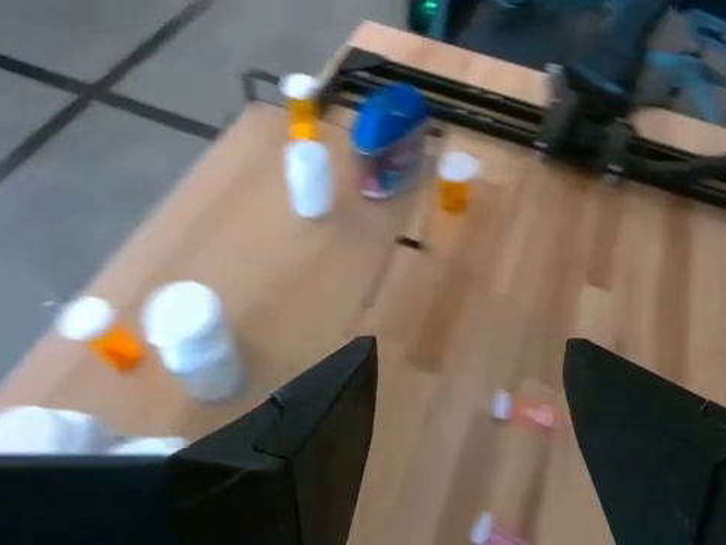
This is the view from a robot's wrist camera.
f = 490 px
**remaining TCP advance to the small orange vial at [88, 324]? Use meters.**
0.163

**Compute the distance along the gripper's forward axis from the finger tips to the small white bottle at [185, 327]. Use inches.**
5.8

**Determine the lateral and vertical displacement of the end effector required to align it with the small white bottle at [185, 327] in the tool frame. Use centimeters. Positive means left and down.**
(15.0, 6.4)

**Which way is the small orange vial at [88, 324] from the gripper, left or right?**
left

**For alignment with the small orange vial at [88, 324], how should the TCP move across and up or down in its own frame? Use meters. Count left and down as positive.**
(0.217, 0.070)

